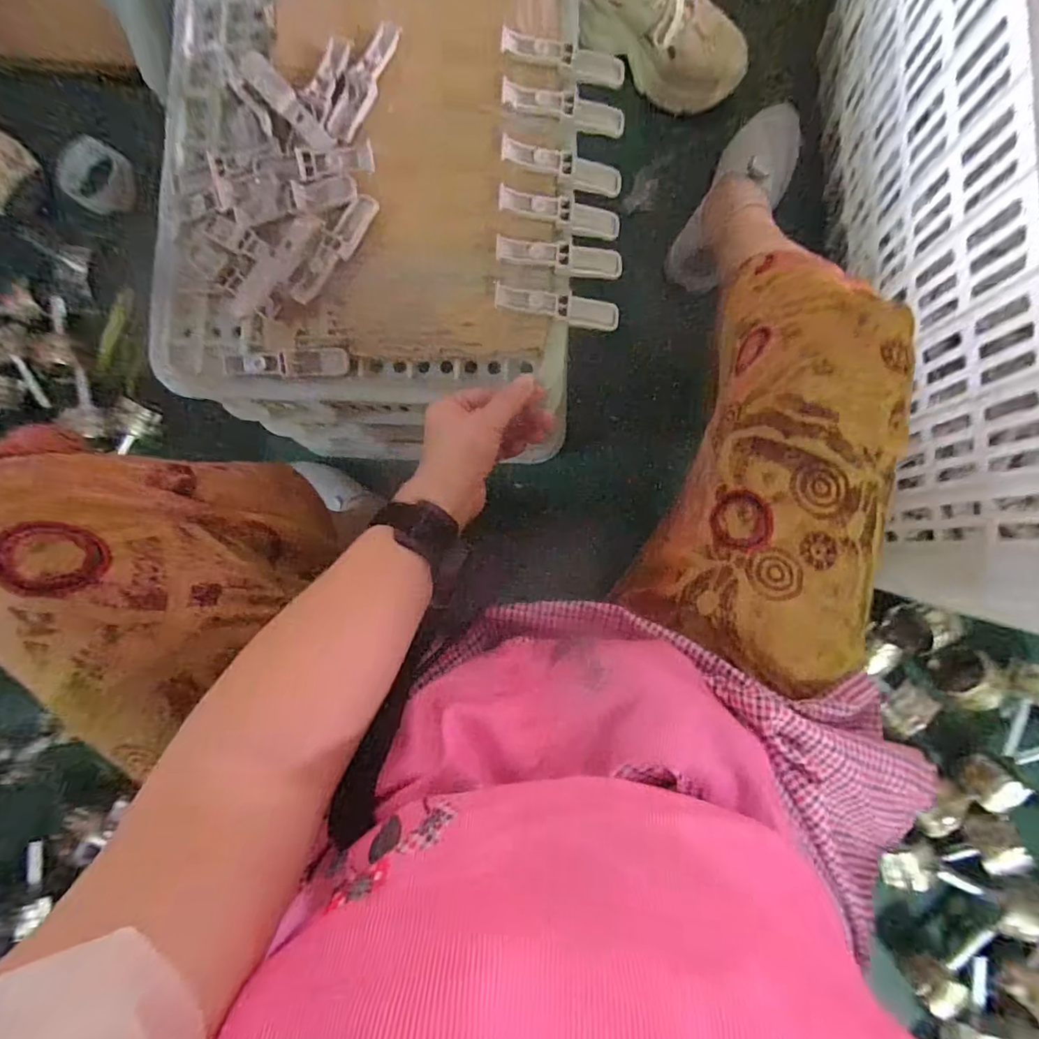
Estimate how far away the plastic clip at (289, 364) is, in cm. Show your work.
Endpoints: (227, 362), (351, 362)
Physical span: about 9.6 cm
Apparent span = 351 - 227 = 124 px
Focal length: about 550 px
Distance = focal length * physical span / apparent span = 550 * 9.6 / 124 = 42.6 cm
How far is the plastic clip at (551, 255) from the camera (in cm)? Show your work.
Endpoints: (496, 247), (622, 268)
Physical span: about 9.7 cm
Apparent span = sqrt((622 - 496)^2 + (268 - 247)^2) = 128 px
Distance = focal length * physical span / apparent span = 550 * 9.7 / 128 = 41.7 cm
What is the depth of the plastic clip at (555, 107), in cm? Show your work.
Endpoints: (500, 90), (623, 124)
Physical span: about 9.8 cm
Apparent span = sqrt((623 - 500)^2 + (124 - 90)^2) = 128 px
Distance = focal length * physical span / apparent span = 550 * 9.8 / 128 = 42.1 cm
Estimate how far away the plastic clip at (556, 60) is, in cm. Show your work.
Endpoints: (501, 38), (624, 80)
Physical span: about 10.0 cm
Apparent span = sqrt((624 - 501)^2 + (80 - 38)^2) = 130 px
Distance = focal length * physical span / apparent span = 550 * 10.0 / 130 = 42.3 cm
